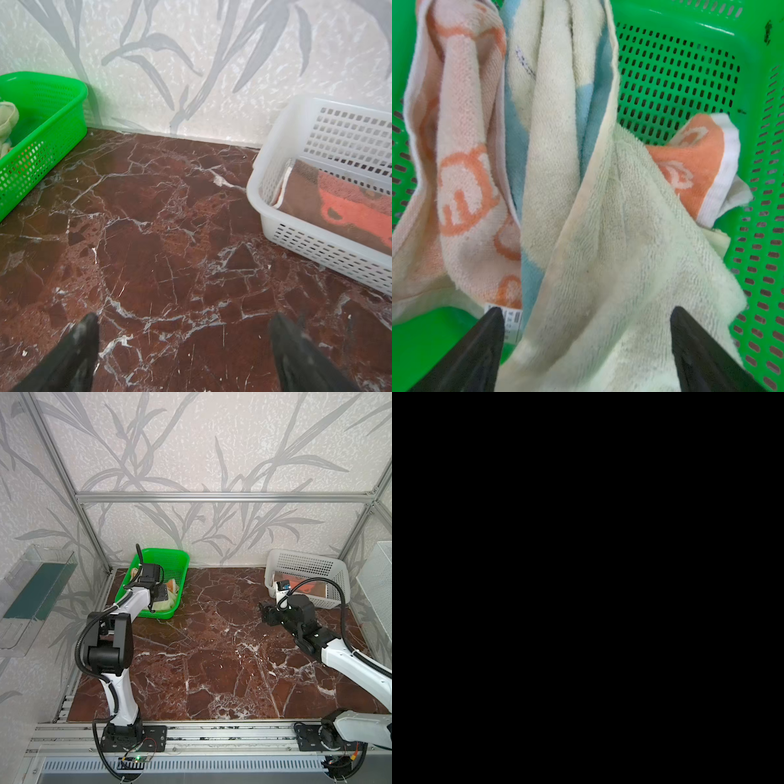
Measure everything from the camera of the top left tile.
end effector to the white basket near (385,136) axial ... 28.9cm.
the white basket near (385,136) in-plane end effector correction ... 32.7cm right and 1.1cm up.
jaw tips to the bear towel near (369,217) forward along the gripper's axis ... 21.3cm.
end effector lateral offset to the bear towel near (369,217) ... 27.9cm right.
